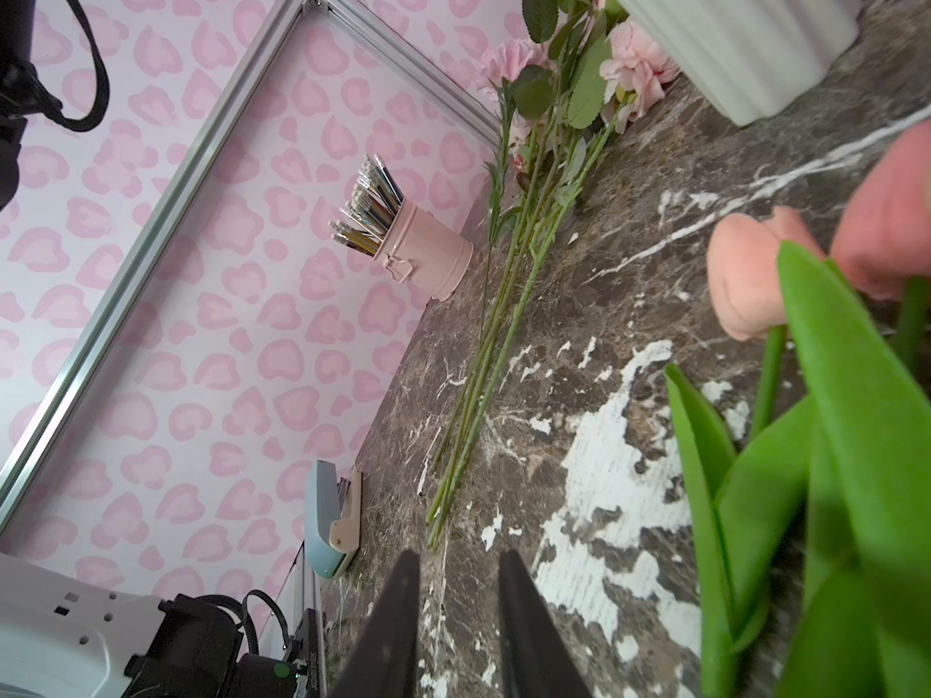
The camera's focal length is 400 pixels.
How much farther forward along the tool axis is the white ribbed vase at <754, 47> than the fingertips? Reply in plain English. In the pointing direction, the distance still to close between the jaws and the white ribbed vase at <754, 47> is 15.0 cm.
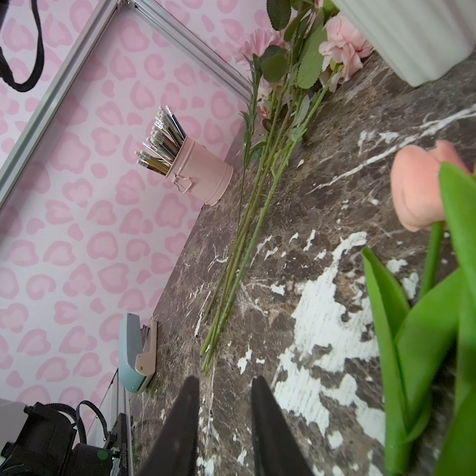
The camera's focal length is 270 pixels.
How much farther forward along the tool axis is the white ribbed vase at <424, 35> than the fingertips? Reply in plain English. In the pointing direction, the distance still to close between the jaws and the white ribbed vase at <424, 35> is 15.0 cm.
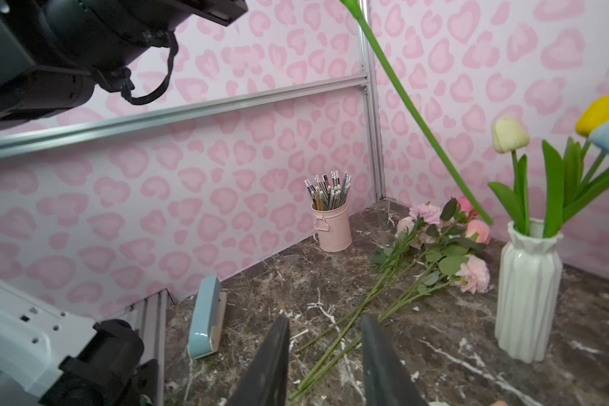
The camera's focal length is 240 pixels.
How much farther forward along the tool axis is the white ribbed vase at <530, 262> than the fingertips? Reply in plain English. In the pointing direction, the distance still to close between the jaws and the white ribbed vase at <530, 262> is 16.3 cm.
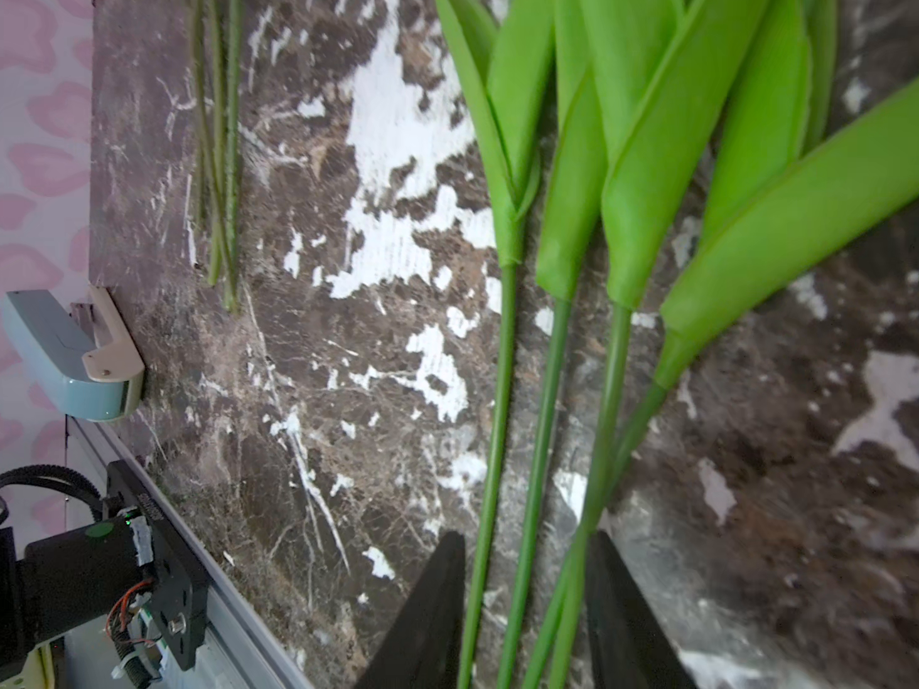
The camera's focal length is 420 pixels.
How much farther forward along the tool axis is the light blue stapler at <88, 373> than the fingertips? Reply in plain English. In the pointing direction, the distance still to close between the jaws and the light blue stapler at <88, 373> is 20.5 cm.
